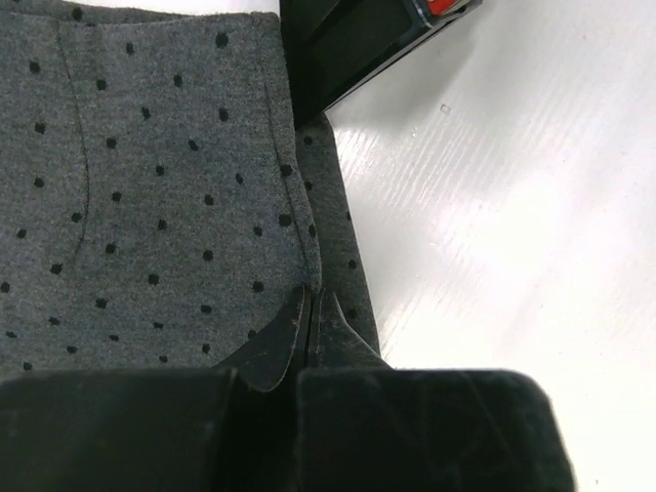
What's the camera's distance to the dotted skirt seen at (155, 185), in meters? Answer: 0.164 meters from the camera.
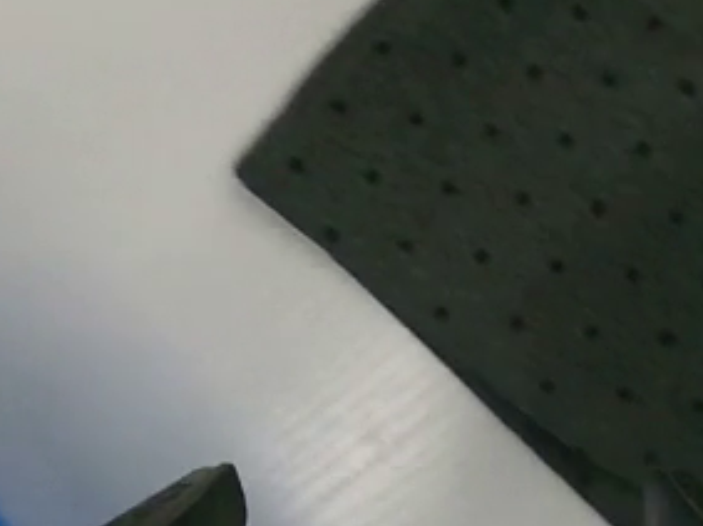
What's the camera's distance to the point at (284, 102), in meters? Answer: 0.311 meters from the camera.
